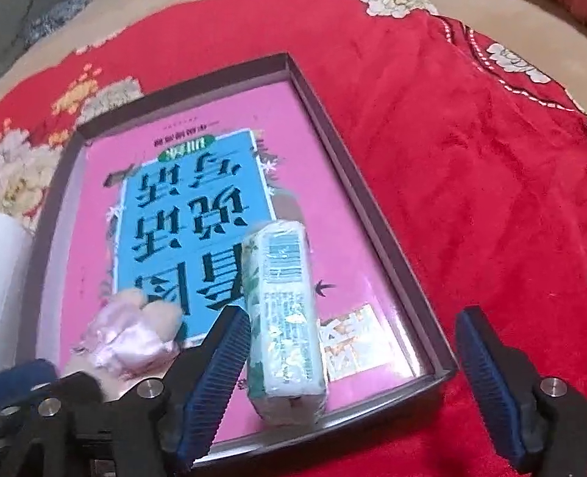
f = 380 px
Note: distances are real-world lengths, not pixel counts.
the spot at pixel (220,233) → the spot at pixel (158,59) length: 36 cm
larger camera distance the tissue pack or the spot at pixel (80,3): the spot at pixel (80,3)
